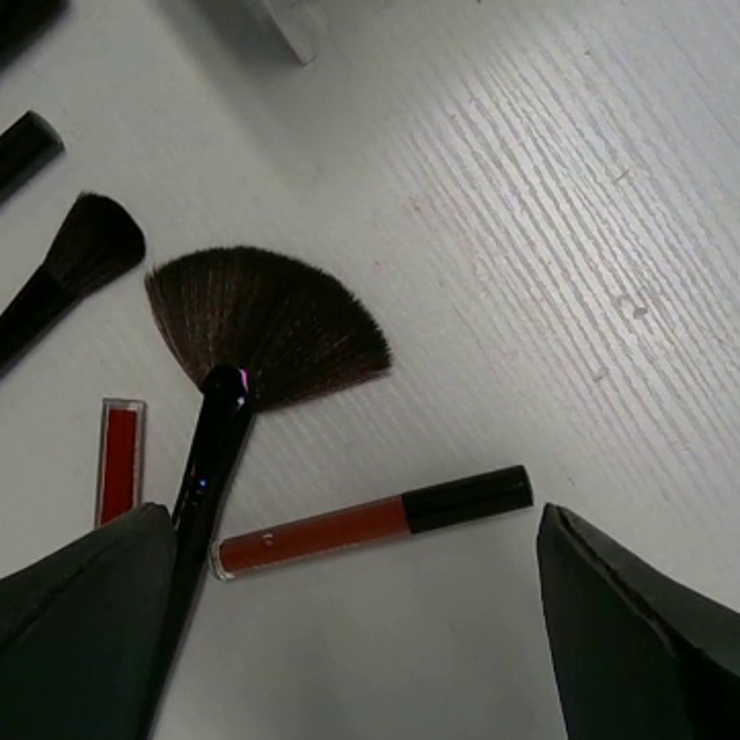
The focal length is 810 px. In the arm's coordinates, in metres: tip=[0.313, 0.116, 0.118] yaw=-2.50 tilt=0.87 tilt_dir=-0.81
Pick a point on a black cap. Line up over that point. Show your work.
Black cap: at (495, 495)
Where the gripper would land: (415, 480)
Error right in the picture ≈ 0.024 m
Error up in the picture ≈ -0.003 m
Picture right, in the arm's axes = (cos(yaw), sin(yaw)) = (cos(-2.50), sin(-2.50)) = (-0.801, -0.598)
Picture up, in the arm's axes = (-sin(yaw), cos(yaw)) = (0.598, -0.801)
Move = error right * picture right + error up * picture up = 0.024 * (-0.801, -0.598) + (-0.003) * (0.598, -0.801) = (-0.021, -0.012) m
New position = tip + move = (0.313, 0.116) + (-0.021, -0.012) = (0.292, 0.104) m
Length of the move = sqrt((-0.021)^2 + (-0.012)^2) = 0.024 m
Lined up to begin with (within 0.02 m)? 0.024 >= 0.02, so no
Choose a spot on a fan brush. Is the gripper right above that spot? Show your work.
Fan brush: at (267, 333)
Where the gripper would land: (415, 480)
Error right in the picture ≈ -0.047 m
Error up in the picture ≈ 0.046 m
Picture right, in the arm's axes = (cos(yaw), sin(yaw)) = (cos(-2.50), sin(-2.50)) = (-0.801, -0.598)
Picture up, in the arm's axes = (-sin(yaw), cos(yaw)) = (0.598, -0.801)
Move = error right * picture right + error up * picture up = -0.047 * (-0.801, -0.598) + 0.046 * (0.598, -0.801) = (0.065, -0.009) m
New position = tip + move = (0.313, 0.116) + (0.065, -0.009) = (0.378, 0.107) m
Length of the move = sqrt(0.065^2 + (-0.009)^2) = 0.066 m
Lined up (within 0.02 m)? 0.066 >= 0.02, so no
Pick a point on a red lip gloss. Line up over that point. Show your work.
Red lip gloss: at (29, 146)
Where the gripper would land: (415, 480)
Error right in the picture ≈ -0.126 m
Error up in the picture ≈ 0.107 m
Picture right, in the arm's axes = (cos(yaw), sin(yaw)) = (cos(-2.50), sin(-2.50)) = (-0.801, -0.598)
Picture up, in the arm's axes = (-sin(yaw), cos(yaw)) = (0.598, -0.801)
Move = error right * picture right + error up * picture up = -0.126 * (-0.801, -0.598) + 0.107 * (0.598, -0.801) = (0.165, -0.010) m
New position = tip + move = (0.313, 0.116) + (0.165, -0.010) = (0.478, 0.106) m
Length of the move = sqrt(0.165^2 + (-0.010)^2) = 0.165 m
Lined up to begin with (within 0.02 m)? 0.165 >= 0.02, so no
